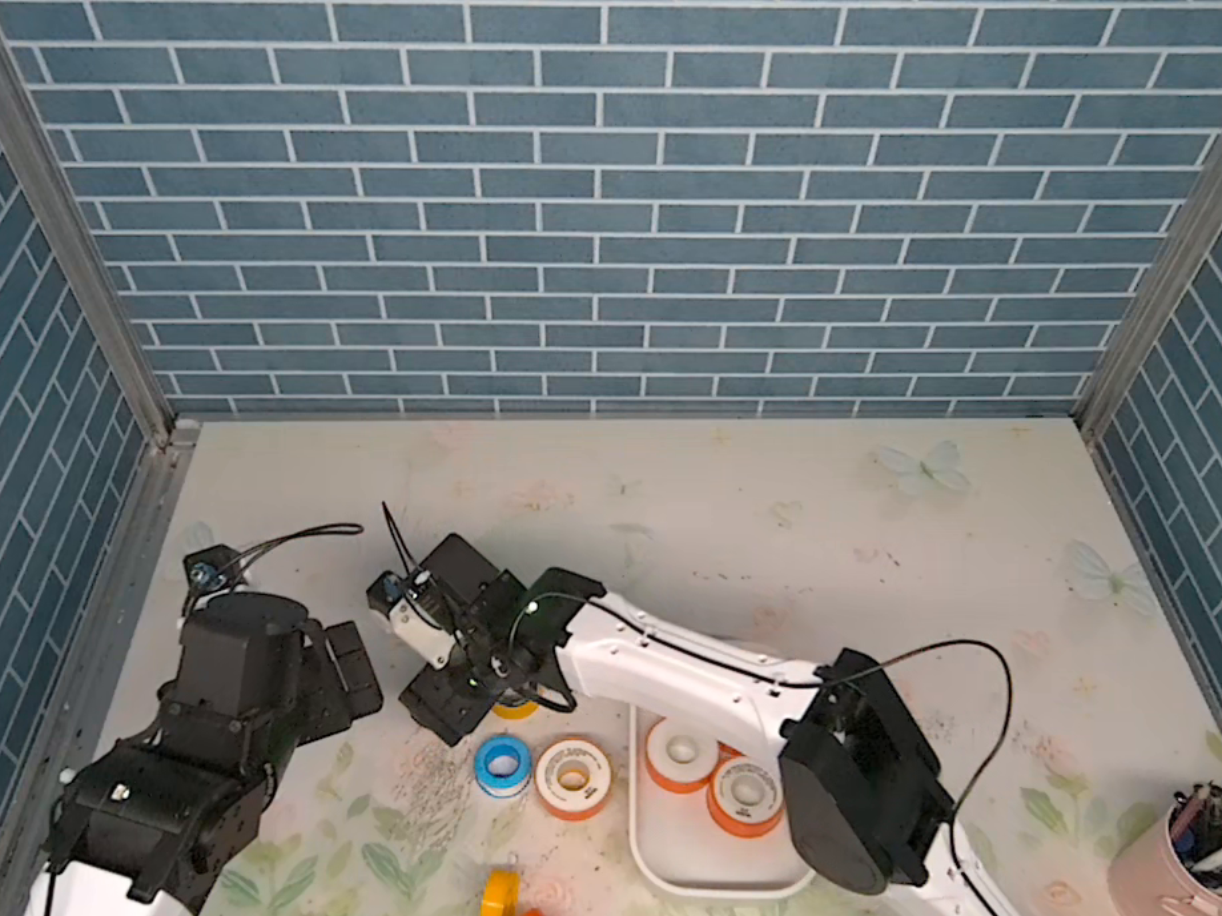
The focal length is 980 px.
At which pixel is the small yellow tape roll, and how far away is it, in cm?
(498, 899), 81.5 cm
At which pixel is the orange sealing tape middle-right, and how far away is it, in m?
(573, 778), 0.926 m
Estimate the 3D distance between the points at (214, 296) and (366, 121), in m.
0.296
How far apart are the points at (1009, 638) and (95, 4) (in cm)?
108.4
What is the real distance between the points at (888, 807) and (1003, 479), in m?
0.719
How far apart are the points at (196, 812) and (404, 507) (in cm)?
68.1
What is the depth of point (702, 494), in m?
1.172
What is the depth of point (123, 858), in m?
0.475
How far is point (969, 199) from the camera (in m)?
1.041
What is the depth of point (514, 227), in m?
1.064
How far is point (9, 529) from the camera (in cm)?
96.2
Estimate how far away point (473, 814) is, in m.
0.910
